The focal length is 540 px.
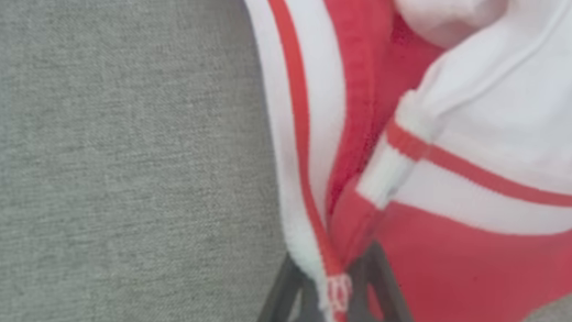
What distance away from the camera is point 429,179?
106mm

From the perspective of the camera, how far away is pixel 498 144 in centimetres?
10.4

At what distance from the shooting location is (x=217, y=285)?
16.9cm

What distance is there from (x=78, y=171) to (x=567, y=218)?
0.143 m

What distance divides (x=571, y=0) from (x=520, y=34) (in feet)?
0.042

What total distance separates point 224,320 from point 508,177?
0.100 metres

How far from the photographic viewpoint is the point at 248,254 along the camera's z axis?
0.172 meters

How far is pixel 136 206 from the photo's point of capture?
175 mm

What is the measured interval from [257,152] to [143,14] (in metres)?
0.061

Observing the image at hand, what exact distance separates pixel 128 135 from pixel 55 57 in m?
0.036

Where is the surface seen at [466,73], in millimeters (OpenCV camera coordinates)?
(34, -17, 99)

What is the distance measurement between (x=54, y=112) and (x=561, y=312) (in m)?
0.180

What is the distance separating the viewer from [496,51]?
0.101 meters

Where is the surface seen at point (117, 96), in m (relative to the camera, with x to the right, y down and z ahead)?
(-0.054, -0.021, 0.185)

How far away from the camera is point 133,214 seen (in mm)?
175

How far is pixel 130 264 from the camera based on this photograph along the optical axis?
0.559ft

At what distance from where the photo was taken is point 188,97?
0.609 ft

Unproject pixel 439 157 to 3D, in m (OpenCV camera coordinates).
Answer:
(0.030, -0.001, 0.104)
